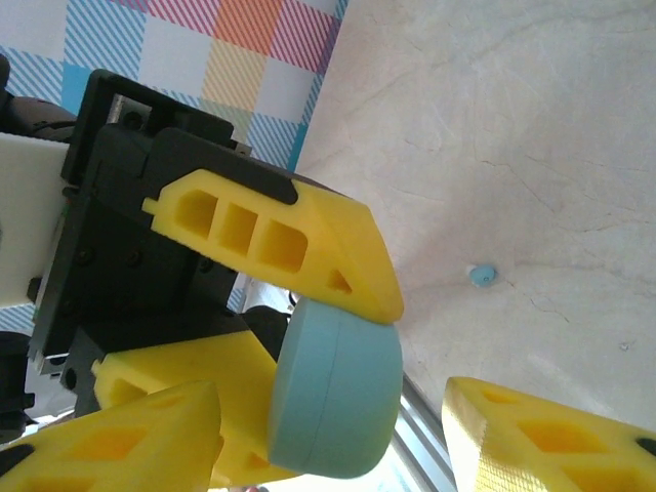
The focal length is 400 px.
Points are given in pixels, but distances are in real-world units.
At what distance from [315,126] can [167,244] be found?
536 millimetres

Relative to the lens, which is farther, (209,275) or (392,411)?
(209,275)

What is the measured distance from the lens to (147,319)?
0.128m

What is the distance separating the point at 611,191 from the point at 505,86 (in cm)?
13.3

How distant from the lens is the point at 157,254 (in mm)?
129

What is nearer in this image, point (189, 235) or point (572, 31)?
point (189, 235)

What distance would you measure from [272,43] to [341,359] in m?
0.634

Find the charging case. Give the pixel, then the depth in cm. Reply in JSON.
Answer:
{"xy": [333, 390], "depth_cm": 8.0}

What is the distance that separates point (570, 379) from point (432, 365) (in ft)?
0.436

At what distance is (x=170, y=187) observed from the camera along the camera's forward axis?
9.8cm

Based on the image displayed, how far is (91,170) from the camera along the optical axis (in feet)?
0.354

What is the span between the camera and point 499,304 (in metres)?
0.345

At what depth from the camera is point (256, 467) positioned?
0.099 m

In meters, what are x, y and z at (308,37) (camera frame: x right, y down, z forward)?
(-0.024, -0.332, 0.633)

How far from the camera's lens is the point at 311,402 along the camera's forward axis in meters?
0.080

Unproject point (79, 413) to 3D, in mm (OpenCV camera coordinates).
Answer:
(-68, 46, 110)

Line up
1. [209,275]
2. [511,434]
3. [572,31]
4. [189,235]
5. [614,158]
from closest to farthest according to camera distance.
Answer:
[511,434], [189,235], [209,275], [614,158], [572,31]

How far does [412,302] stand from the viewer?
0.431 meters
